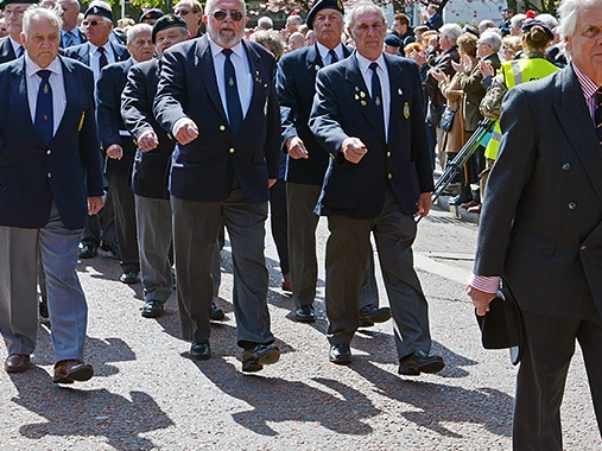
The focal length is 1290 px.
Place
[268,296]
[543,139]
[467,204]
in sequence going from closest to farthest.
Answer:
[543,139] → [268,296] → [467,204]

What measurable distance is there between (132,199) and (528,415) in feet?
19.1

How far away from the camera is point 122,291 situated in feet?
32.4

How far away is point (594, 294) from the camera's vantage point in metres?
4.55

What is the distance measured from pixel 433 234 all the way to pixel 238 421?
6967 mm

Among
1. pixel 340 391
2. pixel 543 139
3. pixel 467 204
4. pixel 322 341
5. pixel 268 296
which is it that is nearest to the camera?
pixel 543 139

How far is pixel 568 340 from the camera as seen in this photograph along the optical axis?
4.74 m

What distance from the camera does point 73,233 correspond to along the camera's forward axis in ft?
23.9

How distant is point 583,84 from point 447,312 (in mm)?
4521

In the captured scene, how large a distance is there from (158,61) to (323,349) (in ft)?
8.18

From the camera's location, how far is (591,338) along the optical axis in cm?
470

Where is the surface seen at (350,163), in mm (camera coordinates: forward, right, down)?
(7274, 282, -352)

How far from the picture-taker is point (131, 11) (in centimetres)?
5708

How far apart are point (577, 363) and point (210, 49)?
9.24 ft

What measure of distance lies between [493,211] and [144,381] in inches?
118

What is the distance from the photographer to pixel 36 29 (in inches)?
280

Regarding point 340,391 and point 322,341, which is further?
point 322,341

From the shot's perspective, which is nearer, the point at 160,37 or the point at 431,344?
the point at 431,344

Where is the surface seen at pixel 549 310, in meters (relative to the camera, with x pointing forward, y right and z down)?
(4.67, 0.90, 0.31)

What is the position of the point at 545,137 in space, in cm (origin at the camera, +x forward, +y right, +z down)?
(461, 88, -32)

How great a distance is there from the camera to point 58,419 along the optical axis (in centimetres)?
635

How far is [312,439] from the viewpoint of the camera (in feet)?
19.7

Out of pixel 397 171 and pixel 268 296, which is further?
pixel 268 296
